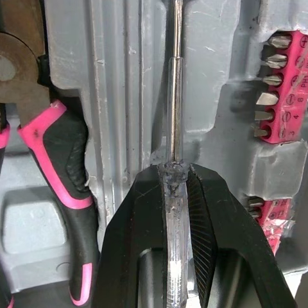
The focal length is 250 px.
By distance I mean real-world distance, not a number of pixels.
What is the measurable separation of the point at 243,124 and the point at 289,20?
45mm

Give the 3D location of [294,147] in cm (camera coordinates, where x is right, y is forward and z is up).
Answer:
(6.6, 11.8, 0.3)

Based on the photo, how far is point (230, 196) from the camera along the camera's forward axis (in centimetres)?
7.3

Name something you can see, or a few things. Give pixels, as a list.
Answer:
- clear-handled screwdriver (174,122)

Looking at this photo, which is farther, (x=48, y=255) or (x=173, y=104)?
(x=48, y=255)

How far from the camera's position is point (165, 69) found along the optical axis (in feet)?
0.314

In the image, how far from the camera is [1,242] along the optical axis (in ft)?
0.359

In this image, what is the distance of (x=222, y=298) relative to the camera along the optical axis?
63 millimetres

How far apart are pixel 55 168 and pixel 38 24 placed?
49mm

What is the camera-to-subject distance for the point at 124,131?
100mm

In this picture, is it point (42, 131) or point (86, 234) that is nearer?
point (42, 131)

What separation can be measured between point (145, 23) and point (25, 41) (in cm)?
4.0

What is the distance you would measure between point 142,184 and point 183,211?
2.7cm

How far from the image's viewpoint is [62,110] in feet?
0.293

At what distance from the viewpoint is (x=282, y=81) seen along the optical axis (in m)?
0.105

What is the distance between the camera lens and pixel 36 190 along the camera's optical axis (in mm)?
105

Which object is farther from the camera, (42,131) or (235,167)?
(235,167)

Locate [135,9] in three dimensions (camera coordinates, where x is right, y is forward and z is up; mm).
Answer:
(-6, 85, 48)
